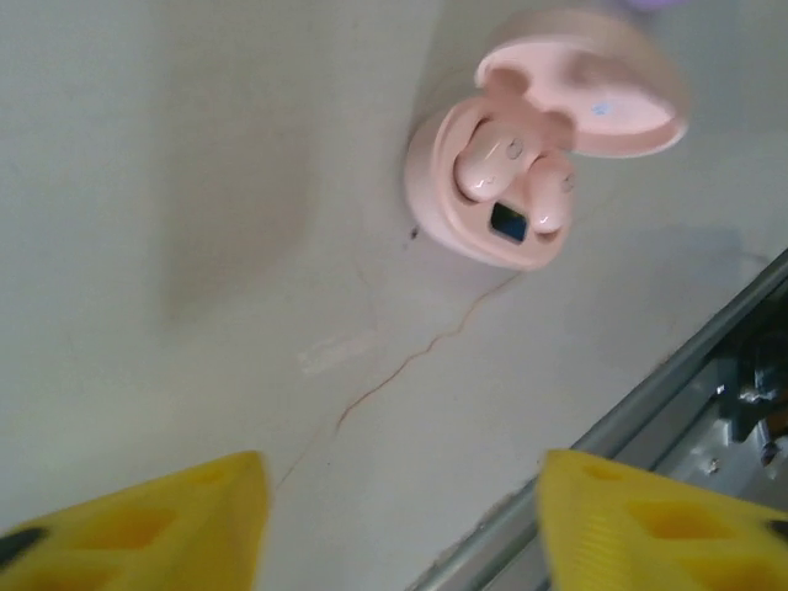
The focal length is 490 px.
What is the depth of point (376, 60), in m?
0.122
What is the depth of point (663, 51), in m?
0.211
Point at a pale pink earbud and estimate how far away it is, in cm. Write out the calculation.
Location: (550, 175)
Endpoints: (550, 153), (550, 233)
Size in pixels = 233 - 153 = 80 px
Actual size ≈ 2.3 cm
Distance from the camera = focal length * actual size / size in pixels = 490 * 2.3 / 80 = 14.1 cm
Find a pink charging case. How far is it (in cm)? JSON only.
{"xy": [573, 76], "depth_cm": 12.0}
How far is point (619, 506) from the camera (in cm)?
6.8
